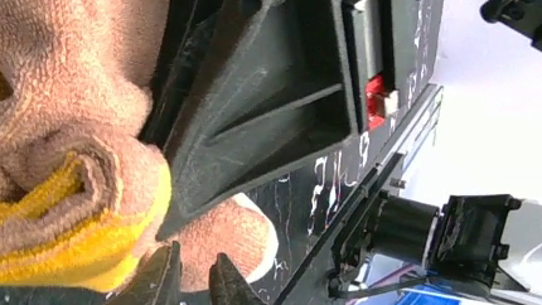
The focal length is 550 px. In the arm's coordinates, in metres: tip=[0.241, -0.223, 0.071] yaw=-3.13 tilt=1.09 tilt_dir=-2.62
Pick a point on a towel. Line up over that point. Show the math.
Towel: at (40, 184)
Going straight down, the gripper lands at: (45, 214)
Error right in the image ≈ -0.021 m
Error up in the image ≈ 0.023 m
Image right, in the arm's axes = (cos(yaw), sin(yaw)) = (cos(-3.13), sin(-3.13)) = (-1.000, -0.012)
Image up, in the arm's axes = (-sin(yaw), cos(yaw)) = (0.012, -1.000)
Move = error right * image right + error up * image up = -0.021 * (-1.000, -0.012) + 0.023 * (0.012, -1.000) = (0.021, -0.023) m
New position = tip + move = (0.241, -0.223) + (0.021, -0.023) = (0.262, -0.246) m
Length of the move = sqrt(0.021^2 + (-0.023)^2) = 0.031 m
Lined up already (within 0.02 m)? 0.031 >= 0.02, so no
